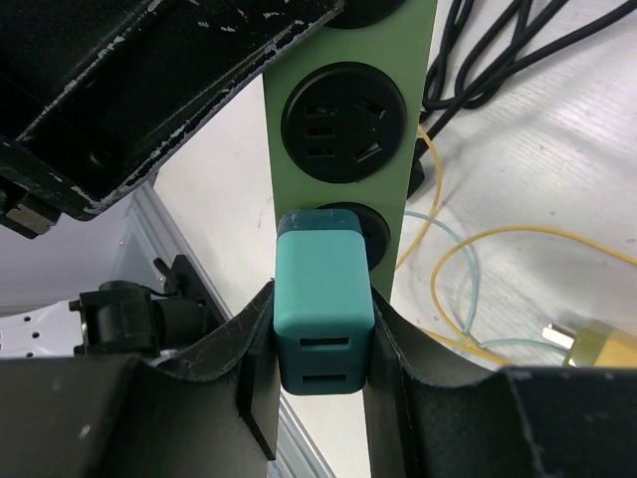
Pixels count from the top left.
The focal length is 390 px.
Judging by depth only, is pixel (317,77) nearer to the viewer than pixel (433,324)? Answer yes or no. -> Yes.
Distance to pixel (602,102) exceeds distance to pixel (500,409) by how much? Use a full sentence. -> Subtracting the depth of pixel (500,409) from that of pixel (602,102) gives 20.0 centimetres.
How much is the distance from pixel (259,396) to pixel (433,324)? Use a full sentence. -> The distance of pixel (259,396) from pixel (433,324) is about 24.8 centimetres.
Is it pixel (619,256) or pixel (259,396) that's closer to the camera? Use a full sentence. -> Between pixel (619,256) and pixel (259,396), the one closer to the camera is pixel (259,396).
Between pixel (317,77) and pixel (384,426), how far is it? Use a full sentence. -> The 3D distance between pixel (384,426) and pixel (317,77) comes to 8.7 centimetres.
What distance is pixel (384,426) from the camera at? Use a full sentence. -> In camera coordinates, pixel (384,426) has a depth of 7.9 centimetres.
